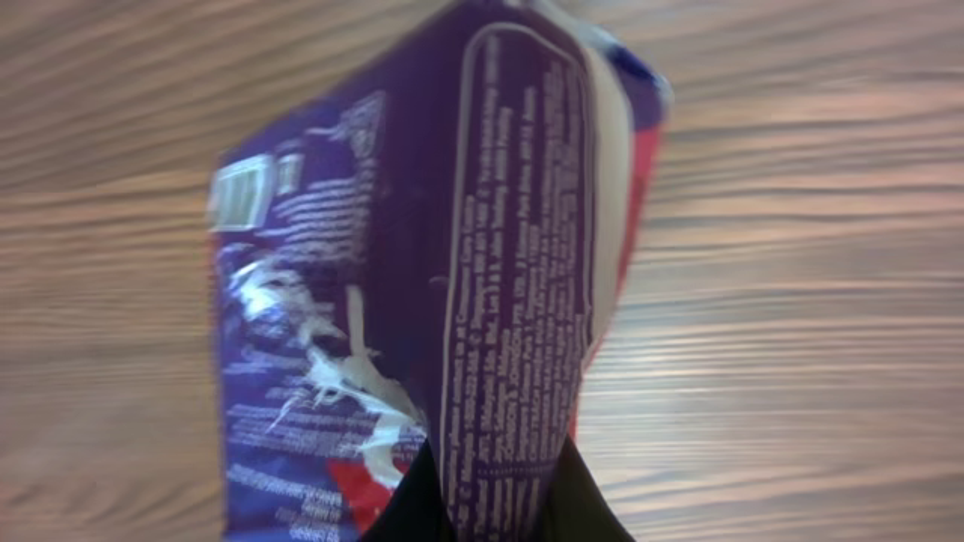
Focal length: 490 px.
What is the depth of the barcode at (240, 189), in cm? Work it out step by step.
Real span ≈ 2.8 cm
Endpoints: (239, 229), (241, 160)
Span in the image = √((241 - 239)² + (229 - 160)²) = 69 px
Depth = focal length · real span / span in the image = 490 · 2.8 / 69 = 19.9 cm
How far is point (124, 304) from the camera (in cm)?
22.1
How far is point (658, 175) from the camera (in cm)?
17.0
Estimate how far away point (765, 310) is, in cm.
18.6
